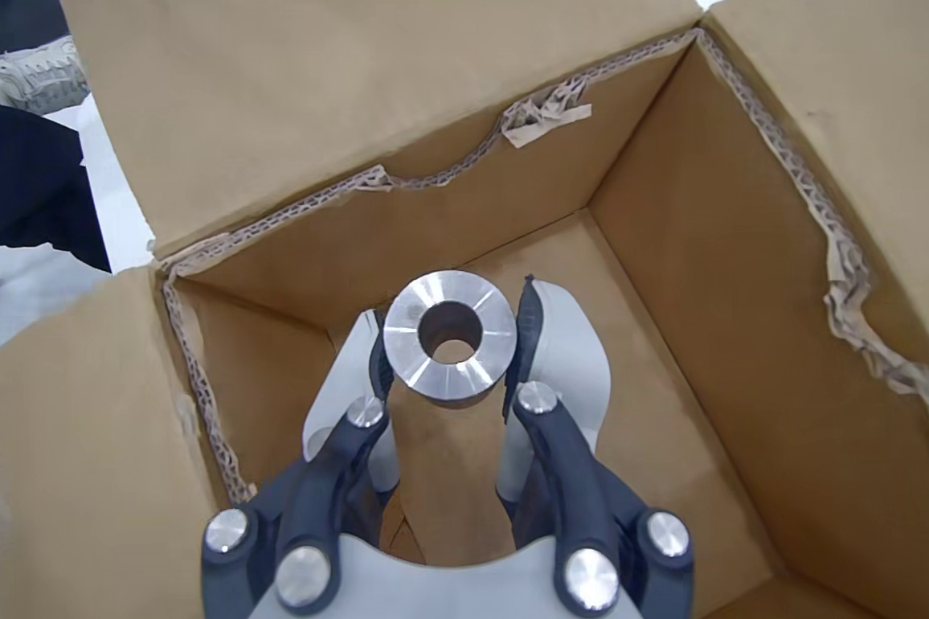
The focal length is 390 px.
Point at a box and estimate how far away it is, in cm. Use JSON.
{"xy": [339, 103], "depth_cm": 13.5}
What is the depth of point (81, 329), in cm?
12.7
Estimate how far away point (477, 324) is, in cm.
11.1
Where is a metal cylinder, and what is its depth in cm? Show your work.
Location: (439, 306)
Edge pixels: (394, 301), (506, 368)
Size in pixels = √((506 − 394)² + (368 − 301)²) = 131 px
True size ≈ 3.8 cm
Depth = focal length × true size / size in pixels = 390 × 3.8 / 131 = 11.3 cm
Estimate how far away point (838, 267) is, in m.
0.128
